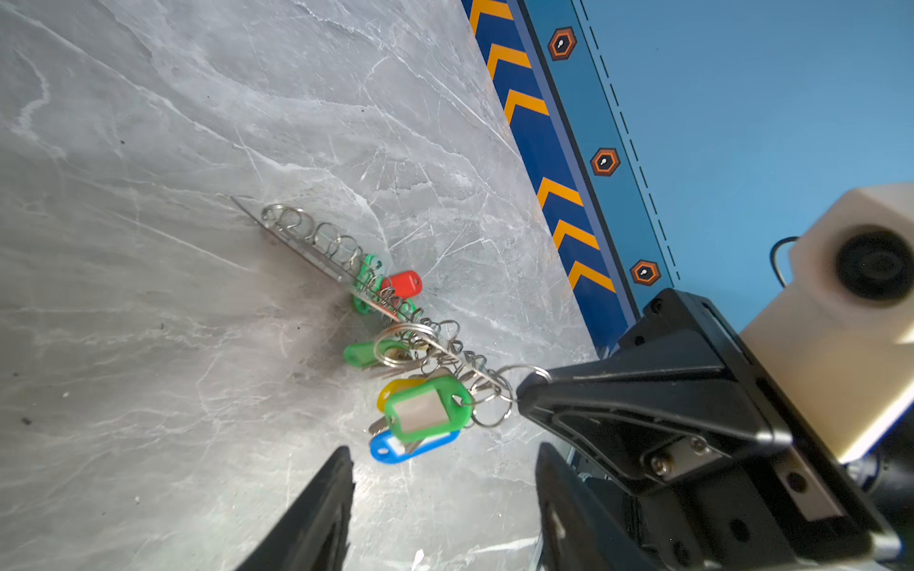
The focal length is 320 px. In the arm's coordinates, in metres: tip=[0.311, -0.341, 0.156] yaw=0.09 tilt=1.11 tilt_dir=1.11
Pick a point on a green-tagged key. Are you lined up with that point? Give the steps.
Green-tagged key: pixel (423, 413)
Where the gripper would land if lowered straight down: (264, 447)
Offset right in the picture ≈ 0.029 m
Offset up in the picture ≈ 0.014 m
Picture right, in the arm's axes = (cos(yaw), sin(yaw)) = (cos(0.09), sin(0.09)) = (0.996, 0.090)
Picture up, in the arm's axes = (-sin(yaw), cos(yaw)) = (-0.090, 0.996)
Move = offset right × picture right + offset up × picture up = 0.029 × (0.996, 0.090) + 0.014 × (-0.090, 0.996) = (0.028, 0.017) m
New position = tip + move = (0.311, -0.341) + (0.028, 0.017) = (0.339, -0.324) m
Distance to move = √(0.028² + 0.017²) = 0.033 m
Lined up (within 0.02 m)? 0.033 ≥ 0.02, so no
